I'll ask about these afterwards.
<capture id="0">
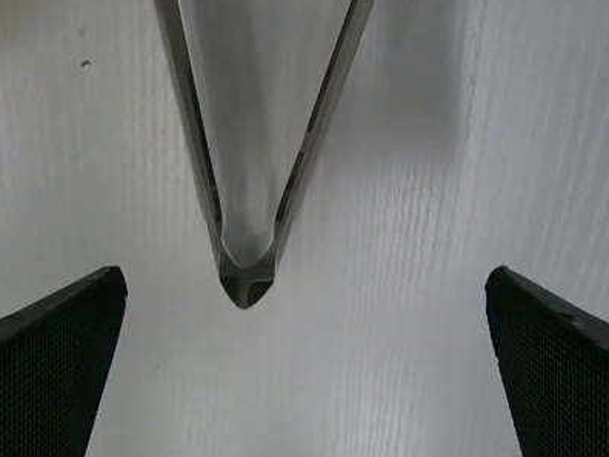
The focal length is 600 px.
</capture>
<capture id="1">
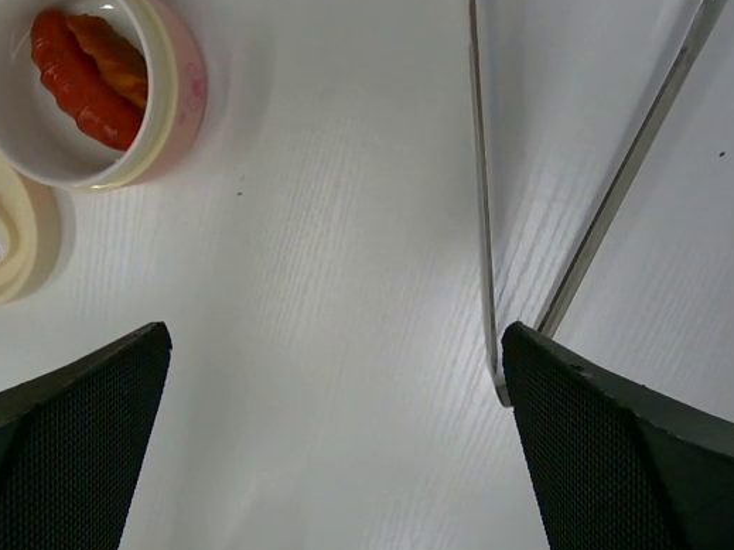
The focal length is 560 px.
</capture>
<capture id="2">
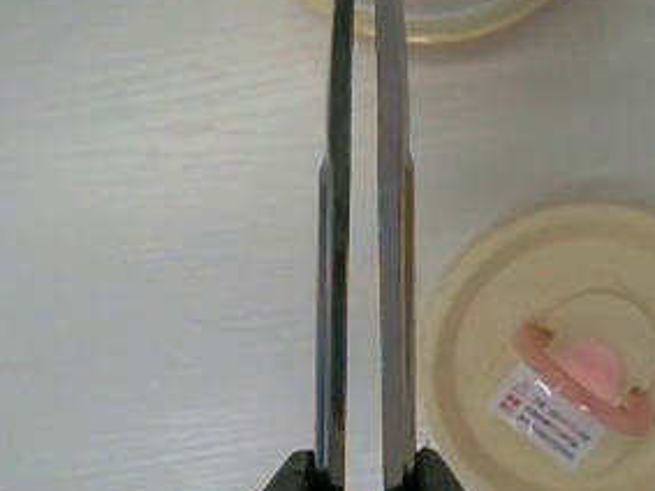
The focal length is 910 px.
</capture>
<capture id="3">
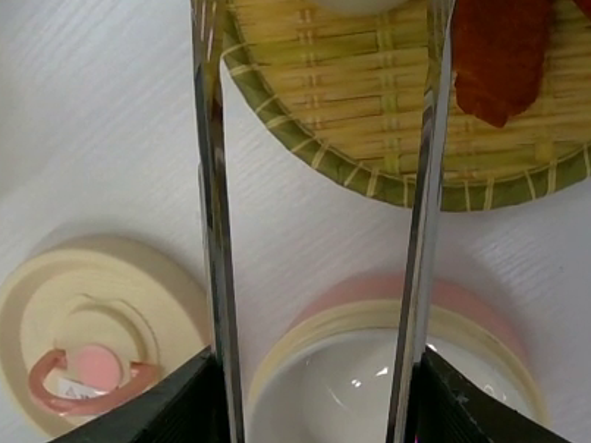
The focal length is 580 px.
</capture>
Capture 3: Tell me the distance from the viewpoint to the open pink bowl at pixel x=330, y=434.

10.0 inches

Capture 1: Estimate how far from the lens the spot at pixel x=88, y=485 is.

4.0 inches

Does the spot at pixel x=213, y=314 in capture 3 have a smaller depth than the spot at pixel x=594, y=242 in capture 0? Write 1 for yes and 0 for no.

0

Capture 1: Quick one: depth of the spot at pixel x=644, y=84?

10.8 inches

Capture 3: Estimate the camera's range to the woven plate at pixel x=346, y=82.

8.6 inches

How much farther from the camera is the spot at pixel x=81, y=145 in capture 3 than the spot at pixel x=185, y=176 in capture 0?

2.2 inches

